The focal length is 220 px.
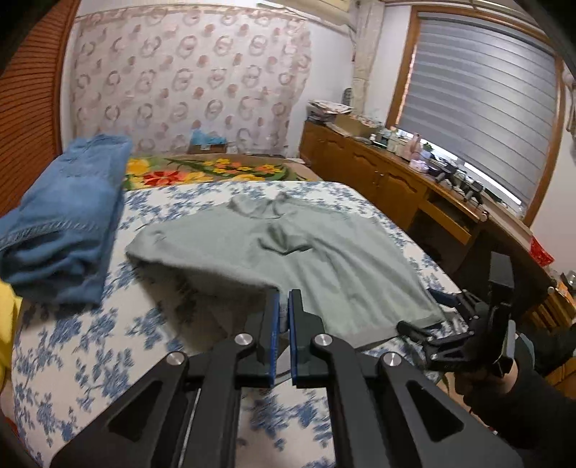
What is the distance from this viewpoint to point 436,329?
236 mm

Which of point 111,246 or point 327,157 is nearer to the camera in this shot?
point 111,246

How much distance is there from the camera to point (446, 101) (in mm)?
1162

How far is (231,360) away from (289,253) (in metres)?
0.24

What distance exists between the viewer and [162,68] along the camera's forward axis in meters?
1.22

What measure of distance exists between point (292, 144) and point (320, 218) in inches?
82.50

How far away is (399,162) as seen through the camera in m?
1.36

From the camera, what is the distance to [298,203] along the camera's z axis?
0.42m

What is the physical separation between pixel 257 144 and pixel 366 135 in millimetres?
1056

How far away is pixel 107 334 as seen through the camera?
14.7 cm

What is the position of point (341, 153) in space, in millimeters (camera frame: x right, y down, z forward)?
(476, -739, 1777)

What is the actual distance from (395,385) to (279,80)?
7.432ft

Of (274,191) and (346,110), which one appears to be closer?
(274,191)

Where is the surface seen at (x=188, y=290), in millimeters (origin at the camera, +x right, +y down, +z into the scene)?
(-105, 56, 218)

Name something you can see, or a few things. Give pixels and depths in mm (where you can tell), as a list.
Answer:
- bed (90, 342)
- wooden cabinet (374, 178): 1503 mm

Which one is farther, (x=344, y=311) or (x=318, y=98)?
(x=318, y=98)

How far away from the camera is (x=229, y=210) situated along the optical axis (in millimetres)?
356

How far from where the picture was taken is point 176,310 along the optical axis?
195 mm
